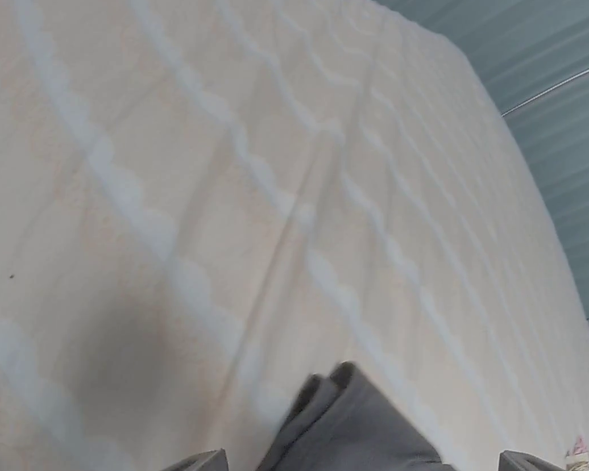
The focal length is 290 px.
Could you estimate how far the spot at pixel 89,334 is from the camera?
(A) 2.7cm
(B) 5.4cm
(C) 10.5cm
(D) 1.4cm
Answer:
(C)
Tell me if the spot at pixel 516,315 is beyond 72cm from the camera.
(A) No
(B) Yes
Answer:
(A)
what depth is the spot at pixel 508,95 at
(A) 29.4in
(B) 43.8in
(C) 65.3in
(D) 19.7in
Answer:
(B)
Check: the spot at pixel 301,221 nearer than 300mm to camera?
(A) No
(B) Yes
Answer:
(B)
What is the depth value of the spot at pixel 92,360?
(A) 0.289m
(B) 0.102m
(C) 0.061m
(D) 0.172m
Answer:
(B)
